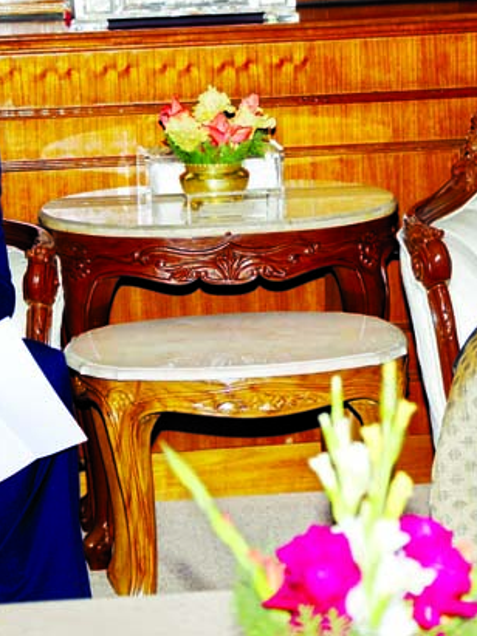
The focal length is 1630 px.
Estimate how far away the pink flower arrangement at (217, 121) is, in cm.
373.2
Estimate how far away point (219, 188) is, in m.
3.760
